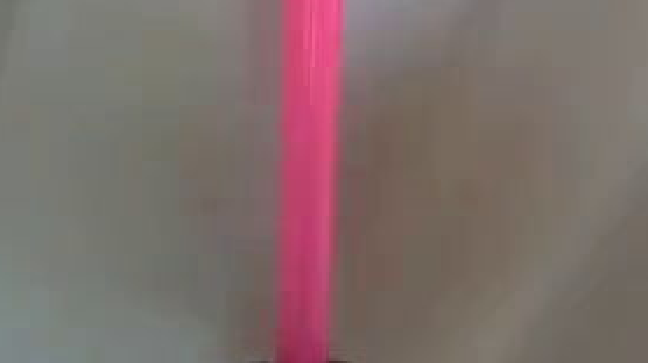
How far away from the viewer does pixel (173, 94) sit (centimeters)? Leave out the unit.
9.9

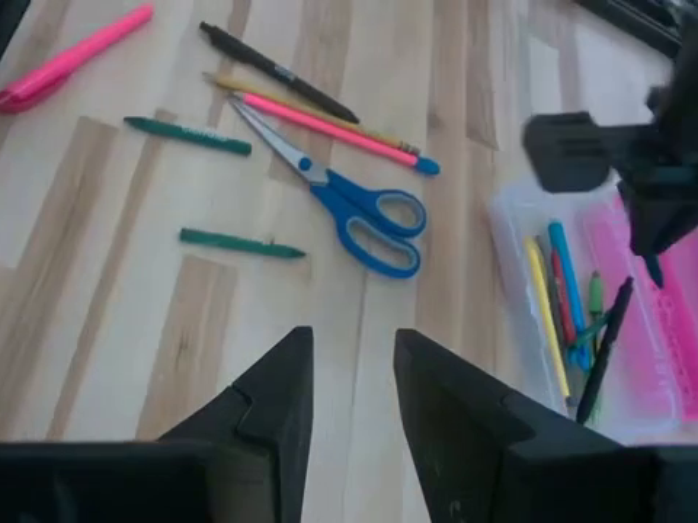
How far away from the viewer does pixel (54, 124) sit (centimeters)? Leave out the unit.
28.7

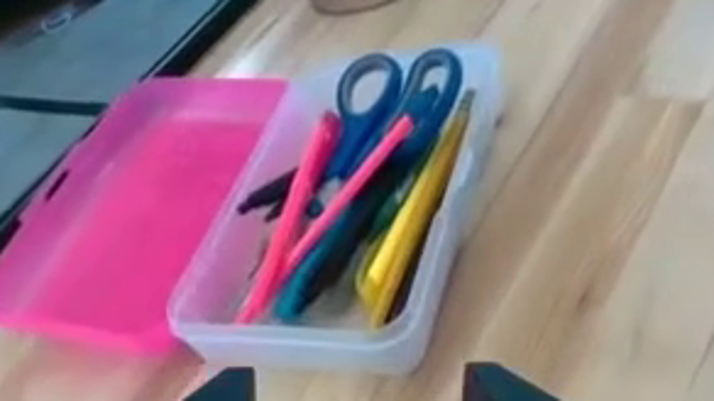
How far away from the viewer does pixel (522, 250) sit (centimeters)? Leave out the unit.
38.8

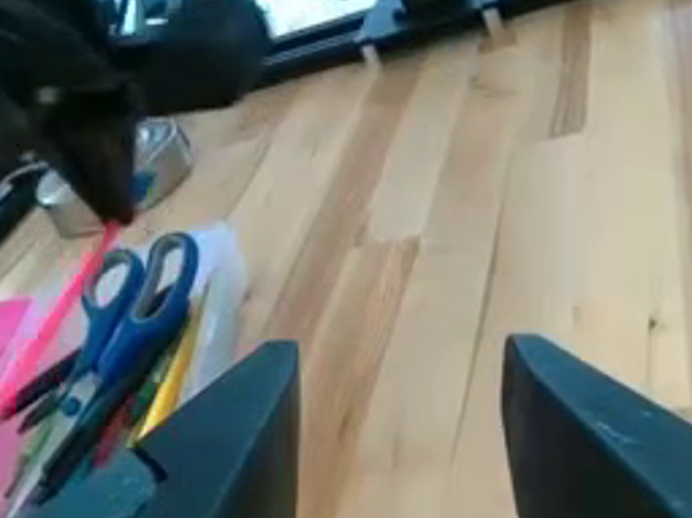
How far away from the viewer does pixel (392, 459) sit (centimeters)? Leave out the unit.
36.4

